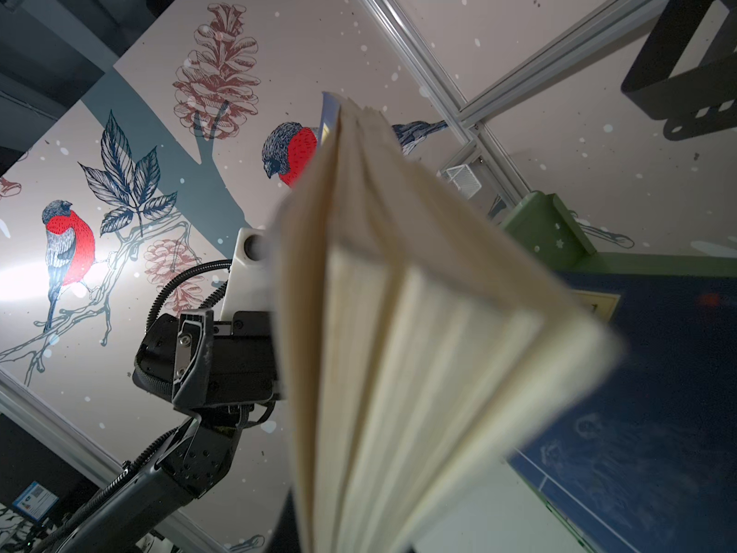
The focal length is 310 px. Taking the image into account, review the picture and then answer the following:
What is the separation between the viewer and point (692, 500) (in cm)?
14.5

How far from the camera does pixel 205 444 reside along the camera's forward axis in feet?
0.948

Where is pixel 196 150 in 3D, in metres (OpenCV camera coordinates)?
(-0.347, -0.237, 0.589)

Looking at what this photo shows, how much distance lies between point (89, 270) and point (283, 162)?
44.0 centimetres

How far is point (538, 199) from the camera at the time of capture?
0.310m

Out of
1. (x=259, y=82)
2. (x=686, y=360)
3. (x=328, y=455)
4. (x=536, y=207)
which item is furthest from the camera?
(x=259, y=82)

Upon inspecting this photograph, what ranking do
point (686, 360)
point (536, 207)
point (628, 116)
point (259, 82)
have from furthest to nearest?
1. point (259, 82)
2. point (628, 116)
3. point (536, 207)
4. point (686, 360)

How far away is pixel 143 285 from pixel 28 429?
1.116ft

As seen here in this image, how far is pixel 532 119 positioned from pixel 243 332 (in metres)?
0.598

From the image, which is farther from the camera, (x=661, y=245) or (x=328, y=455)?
(x=661, y=245)

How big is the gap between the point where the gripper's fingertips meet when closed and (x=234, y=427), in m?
0.258

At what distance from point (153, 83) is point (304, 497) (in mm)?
746

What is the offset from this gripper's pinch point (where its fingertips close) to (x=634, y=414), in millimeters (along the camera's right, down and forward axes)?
(145, 17, 79)

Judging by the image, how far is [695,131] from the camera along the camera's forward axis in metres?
0.273

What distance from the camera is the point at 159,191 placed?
1.909ft

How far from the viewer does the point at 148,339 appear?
0.913ft

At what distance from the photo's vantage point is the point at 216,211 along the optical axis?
2.009ft

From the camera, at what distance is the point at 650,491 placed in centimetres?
15.7

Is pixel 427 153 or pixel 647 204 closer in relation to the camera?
pixel 647 204

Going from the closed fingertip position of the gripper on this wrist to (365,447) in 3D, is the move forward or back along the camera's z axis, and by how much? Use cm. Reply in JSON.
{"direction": "back", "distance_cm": 2.4}

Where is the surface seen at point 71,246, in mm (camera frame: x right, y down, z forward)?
(-590, -55, 556)

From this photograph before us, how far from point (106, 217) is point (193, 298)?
222 millimetres

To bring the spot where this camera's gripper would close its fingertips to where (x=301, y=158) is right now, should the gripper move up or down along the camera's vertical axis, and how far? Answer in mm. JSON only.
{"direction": "up", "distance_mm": 280}

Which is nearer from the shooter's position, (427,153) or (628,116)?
(628,116)

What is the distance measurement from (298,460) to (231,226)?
2.069ft

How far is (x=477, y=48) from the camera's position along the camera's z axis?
1.809ft

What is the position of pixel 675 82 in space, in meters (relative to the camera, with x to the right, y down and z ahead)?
(0.216, -0.129, 0.242)
